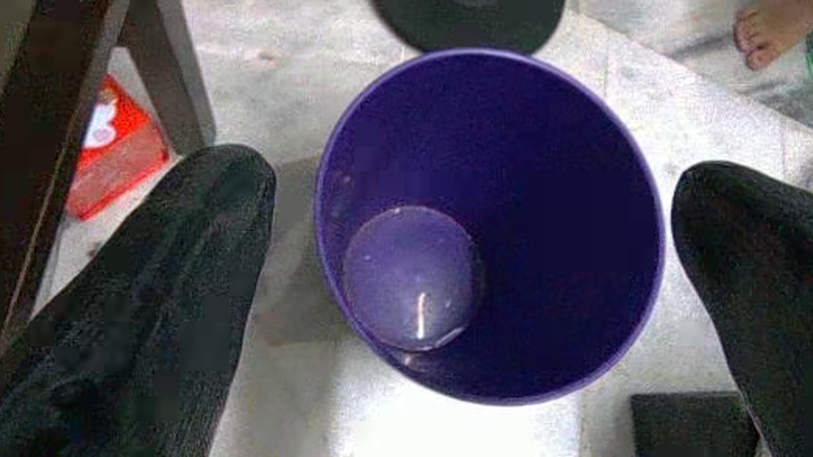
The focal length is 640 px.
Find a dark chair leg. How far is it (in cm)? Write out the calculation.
Position in the image: (156, 36)
Endpoints: (129, 49), (188, 32)
Apparent size = sqrt((188 - 129)^2 + (49 - 32)^2) = 61 px
Actual size ≈ 4.7 cm
Depth = focal length * actual size / apparent size = 640 * 4.7 / 61 = 49.3 cm
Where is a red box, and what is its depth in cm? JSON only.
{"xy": [125, 150], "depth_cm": 63.1}
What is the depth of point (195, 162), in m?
0.090
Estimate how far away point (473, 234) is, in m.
0.754
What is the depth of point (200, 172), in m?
0.087
